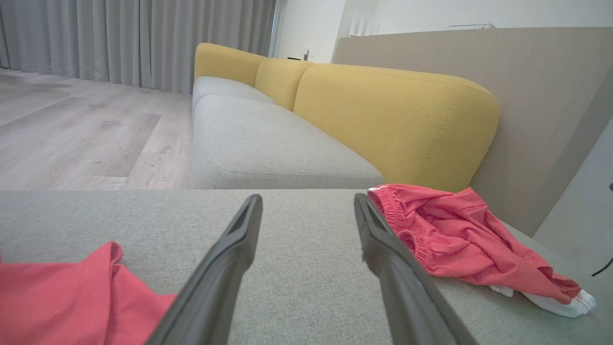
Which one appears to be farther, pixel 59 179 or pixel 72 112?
pixel 72 112

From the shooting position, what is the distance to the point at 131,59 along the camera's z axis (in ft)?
8.624

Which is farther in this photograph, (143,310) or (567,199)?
(567,199)

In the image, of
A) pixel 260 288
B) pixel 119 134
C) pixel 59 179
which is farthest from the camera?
pixel 119 134

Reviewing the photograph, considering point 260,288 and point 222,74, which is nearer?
point 260,288

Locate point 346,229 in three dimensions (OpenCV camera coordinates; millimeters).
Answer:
(56, 65, 331)

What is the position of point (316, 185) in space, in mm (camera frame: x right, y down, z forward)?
(26, 4, 619)

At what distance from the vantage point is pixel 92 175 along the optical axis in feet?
3.065

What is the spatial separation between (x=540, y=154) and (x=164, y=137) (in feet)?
5.973

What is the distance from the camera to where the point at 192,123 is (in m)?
1.862

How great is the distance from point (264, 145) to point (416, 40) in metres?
0.974

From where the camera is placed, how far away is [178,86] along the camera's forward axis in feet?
9.632

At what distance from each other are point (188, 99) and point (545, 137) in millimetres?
3020

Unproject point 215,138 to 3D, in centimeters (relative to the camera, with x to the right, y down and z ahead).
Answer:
(-26.1, -13.1, 67.3)

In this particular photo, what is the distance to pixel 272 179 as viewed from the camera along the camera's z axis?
1.860 feet

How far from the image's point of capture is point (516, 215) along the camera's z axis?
73.6 centimetres

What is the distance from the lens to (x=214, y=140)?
66.2 cm

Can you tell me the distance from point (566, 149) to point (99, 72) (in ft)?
12.570

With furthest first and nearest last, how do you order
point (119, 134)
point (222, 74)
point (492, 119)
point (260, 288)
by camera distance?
point (222, 74)
point (119, 134)
point (492, 119)
point (260, 288)

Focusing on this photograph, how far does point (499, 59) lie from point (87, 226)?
1.157 metres

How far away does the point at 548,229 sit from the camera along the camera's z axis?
32.94 inches

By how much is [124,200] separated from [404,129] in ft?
2.463

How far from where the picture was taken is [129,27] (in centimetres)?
249.6
